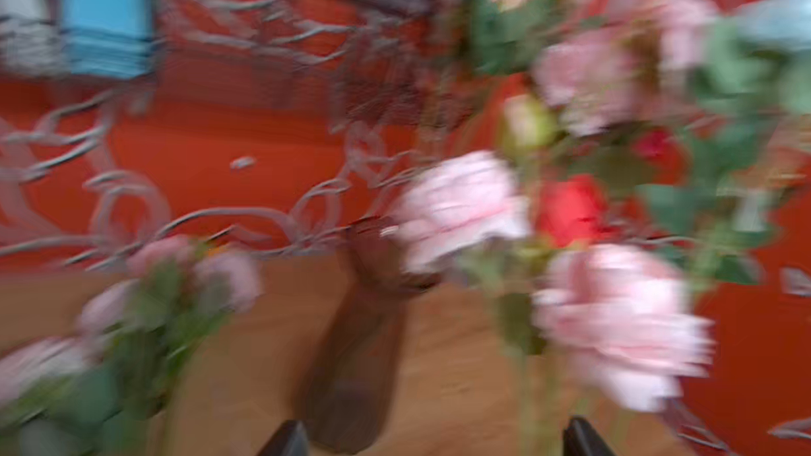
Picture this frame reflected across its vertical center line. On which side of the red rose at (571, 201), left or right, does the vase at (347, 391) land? right
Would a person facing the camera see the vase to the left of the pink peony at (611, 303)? no
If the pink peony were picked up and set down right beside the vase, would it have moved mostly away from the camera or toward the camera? away from the camera
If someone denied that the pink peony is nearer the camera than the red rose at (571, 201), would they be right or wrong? wrong
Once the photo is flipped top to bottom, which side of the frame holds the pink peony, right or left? right
